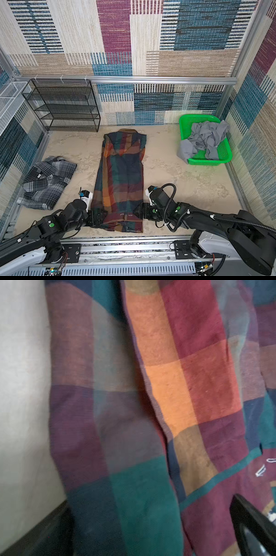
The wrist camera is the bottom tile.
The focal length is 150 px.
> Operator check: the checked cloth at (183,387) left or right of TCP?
right
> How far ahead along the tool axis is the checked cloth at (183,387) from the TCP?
roughly 5.4 cm
